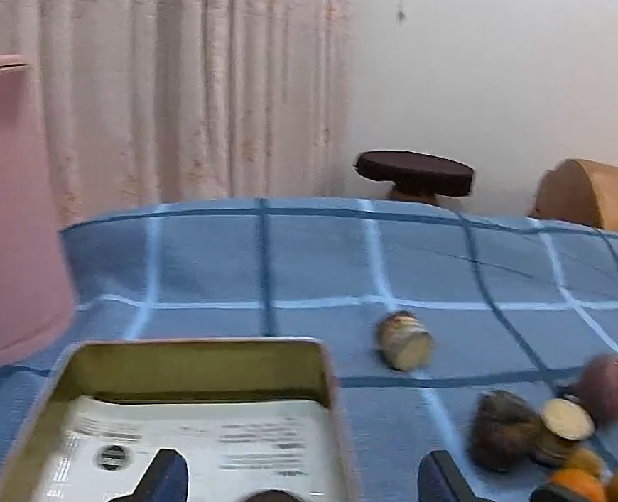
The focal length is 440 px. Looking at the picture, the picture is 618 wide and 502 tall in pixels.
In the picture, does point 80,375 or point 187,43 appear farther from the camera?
point 187,43

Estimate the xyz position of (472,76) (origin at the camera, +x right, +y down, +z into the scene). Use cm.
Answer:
(94.2, -107.4, 232.4)

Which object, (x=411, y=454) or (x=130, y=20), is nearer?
(x=411, y=454)

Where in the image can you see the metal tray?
(335, 424)

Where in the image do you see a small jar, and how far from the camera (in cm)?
[406, 340], 28.1 cm

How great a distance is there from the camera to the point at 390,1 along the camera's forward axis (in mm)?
2288

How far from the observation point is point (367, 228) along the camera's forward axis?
0.425 m

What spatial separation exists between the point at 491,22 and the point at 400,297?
248.9cm

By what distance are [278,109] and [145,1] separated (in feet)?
3.101

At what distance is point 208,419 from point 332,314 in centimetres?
15.0

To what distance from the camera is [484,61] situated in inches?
89.26

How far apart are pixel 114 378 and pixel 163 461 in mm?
160

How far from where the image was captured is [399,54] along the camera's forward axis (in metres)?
2.399

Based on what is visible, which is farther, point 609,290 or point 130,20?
point 130,20

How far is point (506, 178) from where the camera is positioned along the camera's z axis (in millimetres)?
2453

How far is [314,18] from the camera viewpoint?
2.034m

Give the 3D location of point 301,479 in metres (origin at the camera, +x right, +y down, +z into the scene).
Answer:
(-0.003, 0.112, 0.195)

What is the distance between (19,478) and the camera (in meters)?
0.141

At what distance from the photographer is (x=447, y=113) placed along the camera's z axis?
2.443 meters
